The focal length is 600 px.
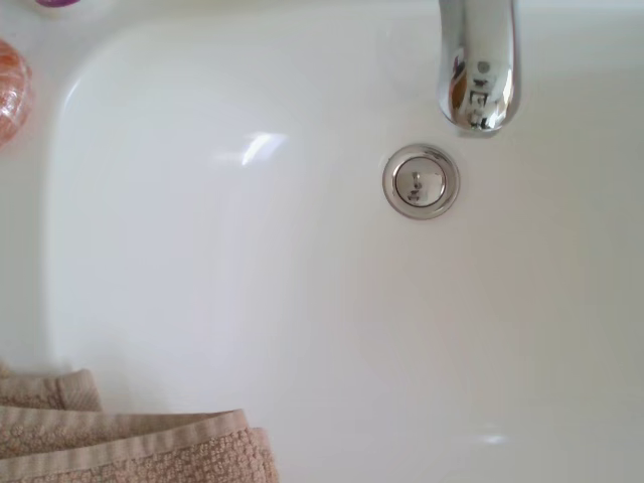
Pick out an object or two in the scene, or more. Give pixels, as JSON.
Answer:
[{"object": "spout", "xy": [477, 71]}, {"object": "drain", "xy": [421, 181]}, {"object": "towel", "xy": [131, 442]}]

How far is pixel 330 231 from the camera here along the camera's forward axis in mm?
410

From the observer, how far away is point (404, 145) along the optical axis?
41.8 centimetres

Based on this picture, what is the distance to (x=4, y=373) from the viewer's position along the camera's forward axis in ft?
0.973

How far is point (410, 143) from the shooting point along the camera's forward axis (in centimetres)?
41.8

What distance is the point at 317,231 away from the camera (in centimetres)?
40.8

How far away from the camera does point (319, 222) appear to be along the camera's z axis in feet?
1.340

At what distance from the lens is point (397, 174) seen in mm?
417

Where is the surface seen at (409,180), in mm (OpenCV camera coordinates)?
(54, -45, 417)

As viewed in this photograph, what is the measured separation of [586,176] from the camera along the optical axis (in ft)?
1.367
